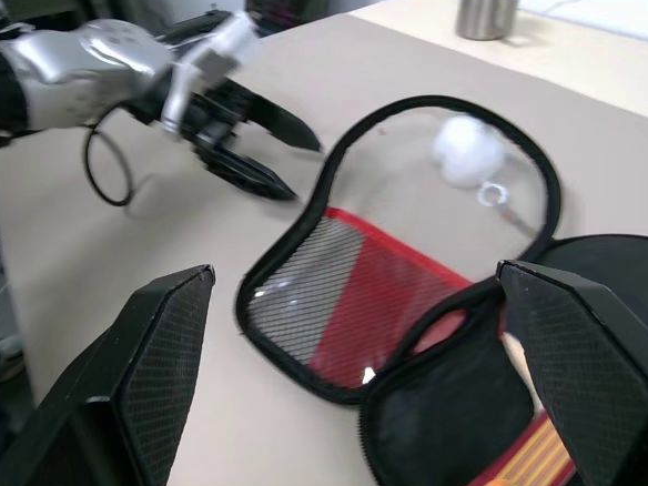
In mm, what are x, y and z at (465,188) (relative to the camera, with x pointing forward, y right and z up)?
(387, 124, 48)

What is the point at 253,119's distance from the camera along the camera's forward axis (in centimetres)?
39.6

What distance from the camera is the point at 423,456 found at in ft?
0.74

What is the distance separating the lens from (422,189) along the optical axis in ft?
1.29

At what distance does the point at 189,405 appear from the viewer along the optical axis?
0.08 meters

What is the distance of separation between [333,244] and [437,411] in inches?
5.66

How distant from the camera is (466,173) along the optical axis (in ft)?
1.24

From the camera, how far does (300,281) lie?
1.043ft

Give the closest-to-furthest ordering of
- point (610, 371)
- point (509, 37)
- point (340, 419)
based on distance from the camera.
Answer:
point (610, 371) < point (340, 419) < point (509, 37)

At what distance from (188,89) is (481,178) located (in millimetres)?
249

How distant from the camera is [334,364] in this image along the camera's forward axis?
27.3 centimetres

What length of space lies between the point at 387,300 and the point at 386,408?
79mm

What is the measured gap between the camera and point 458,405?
244 mm

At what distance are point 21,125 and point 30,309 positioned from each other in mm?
137

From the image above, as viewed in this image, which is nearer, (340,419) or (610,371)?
(610,371)

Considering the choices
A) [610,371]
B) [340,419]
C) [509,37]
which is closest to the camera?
[610,371]

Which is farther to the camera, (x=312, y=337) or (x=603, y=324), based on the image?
(x=312, y=337)

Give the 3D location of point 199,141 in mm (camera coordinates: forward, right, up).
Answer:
(345, -99, 81)

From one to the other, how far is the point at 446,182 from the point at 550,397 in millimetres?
328

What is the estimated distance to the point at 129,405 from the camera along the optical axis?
0.06 meters

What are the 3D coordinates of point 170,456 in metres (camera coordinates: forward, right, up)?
(0.073, -0.026, -0.036)

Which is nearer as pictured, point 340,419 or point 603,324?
point 603,324

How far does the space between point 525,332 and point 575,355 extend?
0.062 ft
